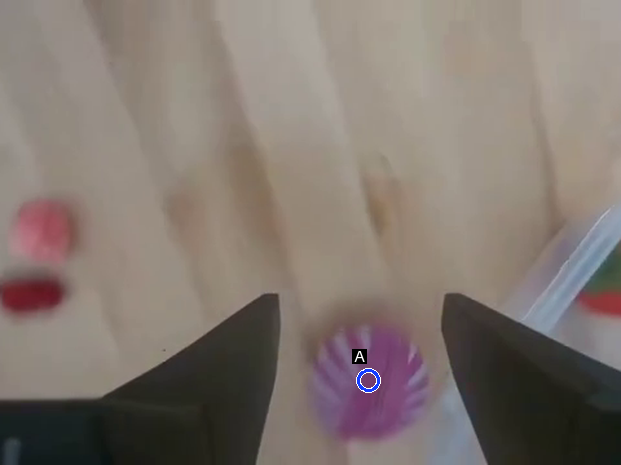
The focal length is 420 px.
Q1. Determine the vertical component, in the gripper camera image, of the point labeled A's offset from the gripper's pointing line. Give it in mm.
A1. 68 mm down

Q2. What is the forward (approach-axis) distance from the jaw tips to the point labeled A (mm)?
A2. 53 mm

